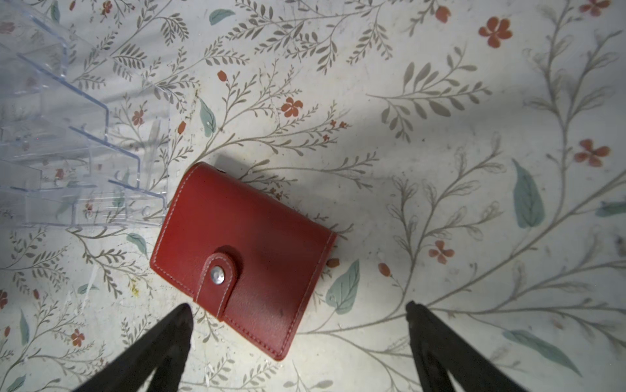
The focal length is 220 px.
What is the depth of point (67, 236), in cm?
19.7
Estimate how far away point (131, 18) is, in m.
0.198
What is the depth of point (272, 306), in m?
0.118
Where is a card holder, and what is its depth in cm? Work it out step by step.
Location: (242, 258)
Edge pixels: (165, 220), (310, 298)
Apparent size = √((310 − 165)² + (298 − 220)²) = 165 px
True size ≈ 9.9 cm
Distance = focal length × true size ÷ apparent size = 220 × 9.9 ÷ 165 = 13.2 cm
